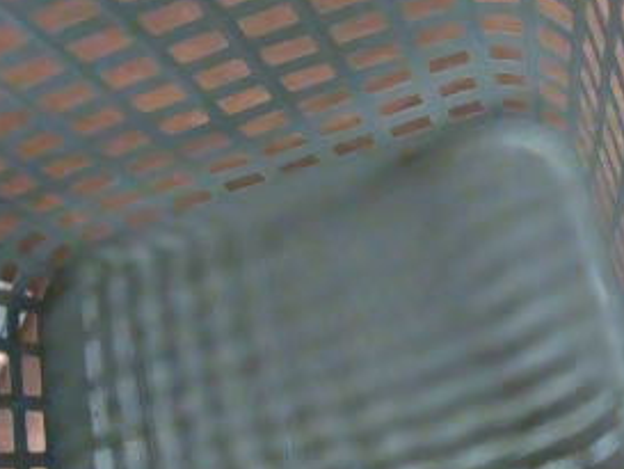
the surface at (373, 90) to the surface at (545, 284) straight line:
0.145 m
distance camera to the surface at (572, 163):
0.416 m
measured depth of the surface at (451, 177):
0.449 m
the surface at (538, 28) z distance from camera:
0.350 m
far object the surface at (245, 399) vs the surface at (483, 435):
The surface at (245, 399)
